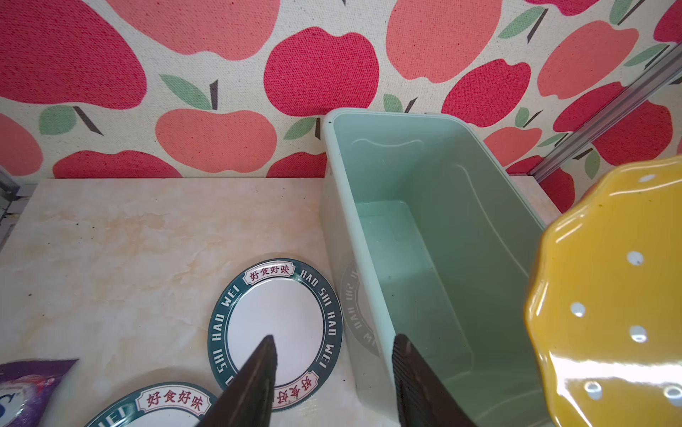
Sideways direction to move the gripper away from the lettered-rim plate located at (292, 393)? -> right
What lateral direction should the gripper take to approach the lettered plate located at (280, 300)? -> left
In the wrist camera image, which vertical direction is the lettered-rim plate located at (292, 393) from the lettered plate located at (280, 300)? Reply with down or up. -> down
